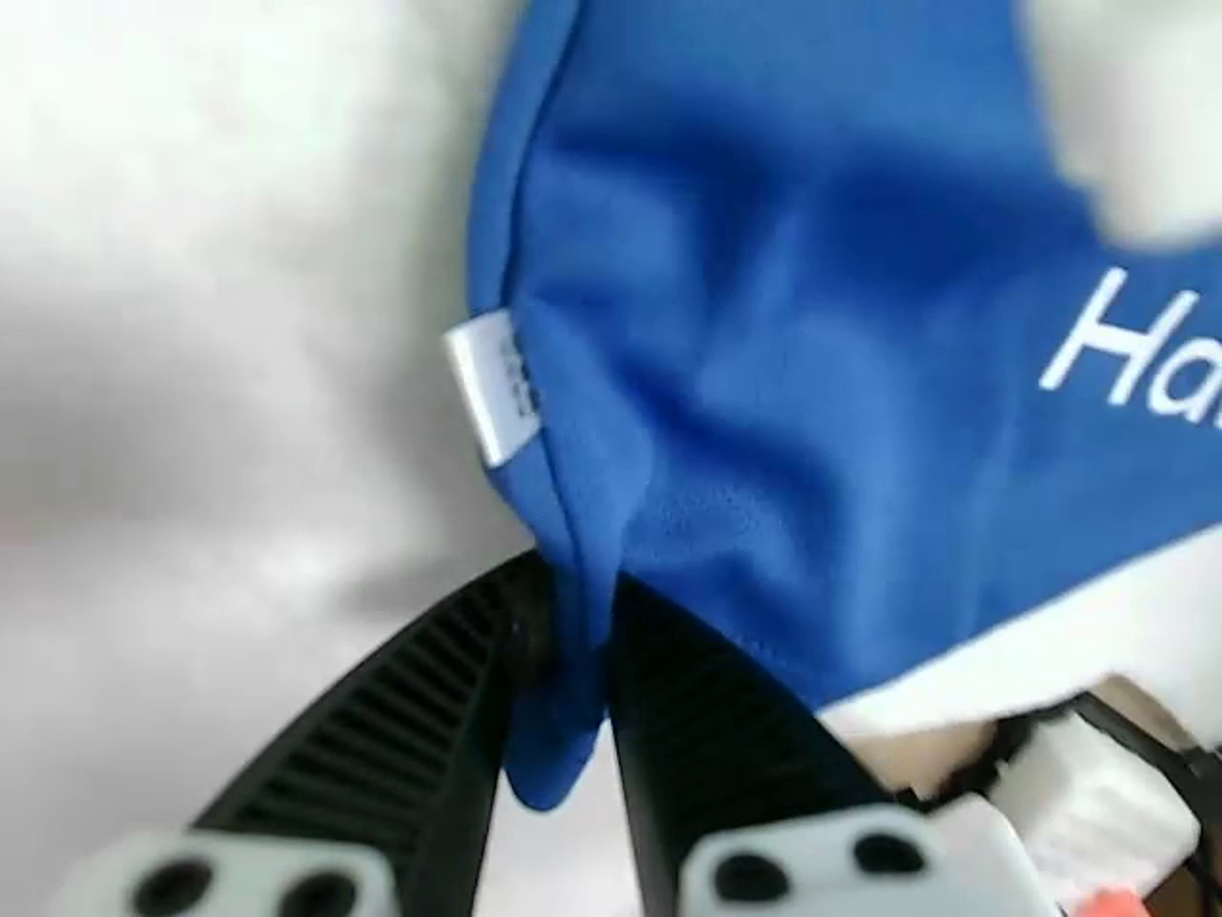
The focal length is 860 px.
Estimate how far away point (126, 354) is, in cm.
11.3
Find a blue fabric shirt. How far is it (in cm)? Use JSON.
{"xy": [863, 400], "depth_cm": 12.7}
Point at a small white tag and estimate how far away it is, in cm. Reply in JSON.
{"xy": [482, 348], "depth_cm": 10.8}
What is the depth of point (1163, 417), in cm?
14.2
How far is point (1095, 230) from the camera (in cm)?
12.3
